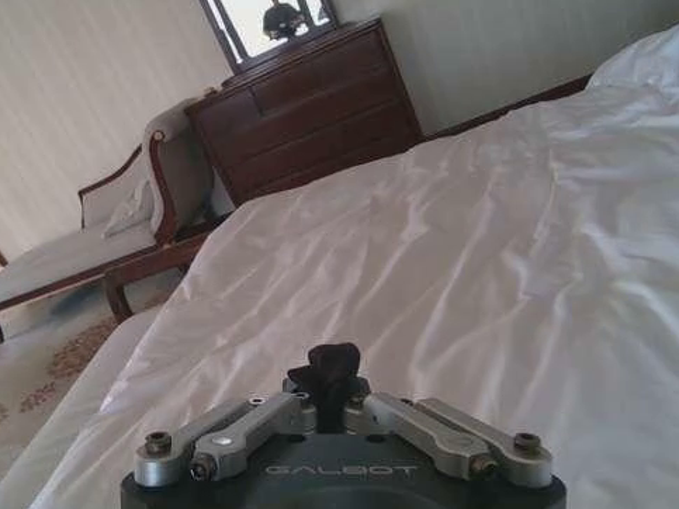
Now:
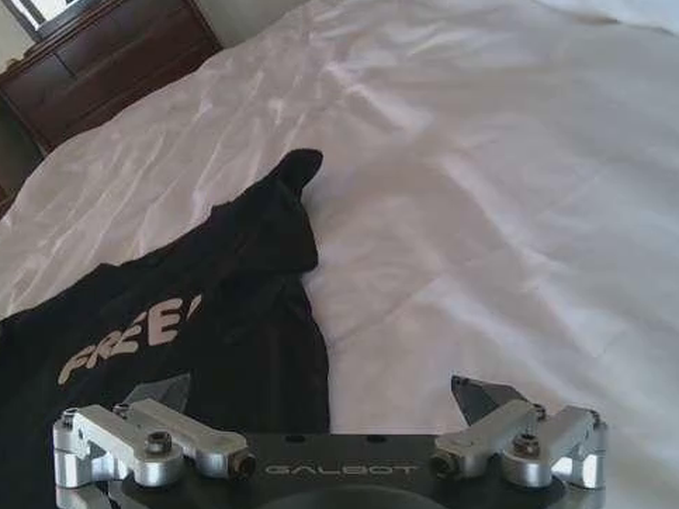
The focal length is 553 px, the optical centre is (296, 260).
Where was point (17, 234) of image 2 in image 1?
[195, 313]
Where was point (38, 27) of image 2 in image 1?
[239, 58]
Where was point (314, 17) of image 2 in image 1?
[549, 131]
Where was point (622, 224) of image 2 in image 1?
out of view
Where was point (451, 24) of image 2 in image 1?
out of view
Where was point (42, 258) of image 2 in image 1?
[222, 368]
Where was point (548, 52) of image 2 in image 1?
out of view
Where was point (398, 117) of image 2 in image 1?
out of view
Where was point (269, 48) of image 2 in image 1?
[493, 159]
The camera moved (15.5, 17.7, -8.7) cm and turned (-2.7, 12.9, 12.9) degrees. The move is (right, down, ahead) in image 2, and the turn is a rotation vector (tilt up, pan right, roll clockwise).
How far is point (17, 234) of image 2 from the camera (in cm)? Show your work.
Same point in image 1: (195, 313)
Lens distortion: small
With the camera's turn undone = (195, 313) rotated by (2.7, -12.9, -12.9) degrees = (73, 327)
Shift in y = 327 - 234 = 93 px
Pixels from centre = 327 - 260 = 67 px
Depth = (focal length * move down - pixels from centre * move ahead) / shift = (553 * 17.7 - 67 * (-8.7)) / 93 = (9788.1 - (-582.9)) / 93 = 10371 / 93 = 111.5 cm
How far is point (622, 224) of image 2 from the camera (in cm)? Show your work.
Same point in image 1: out of view, so can't triangulate
Estimated depth ≈ 35.8 cm
